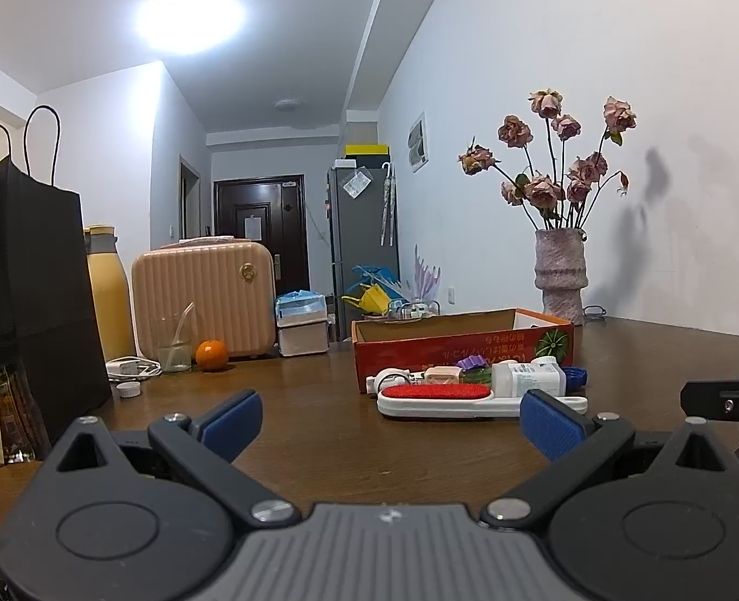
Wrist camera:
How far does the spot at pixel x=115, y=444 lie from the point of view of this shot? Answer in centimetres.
Around 7.7 centimetres.
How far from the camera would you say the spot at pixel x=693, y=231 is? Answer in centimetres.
Around 67.0 centimetres.
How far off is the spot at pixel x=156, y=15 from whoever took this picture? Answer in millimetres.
Around 1951 millimetres.
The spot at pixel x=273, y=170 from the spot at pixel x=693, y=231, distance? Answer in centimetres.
Around 491.8 centimetres.
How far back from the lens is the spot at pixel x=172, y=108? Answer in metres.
Around 3.048 metres.
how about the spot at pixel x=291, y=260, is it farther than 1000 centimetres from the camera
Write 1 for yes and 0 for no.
0
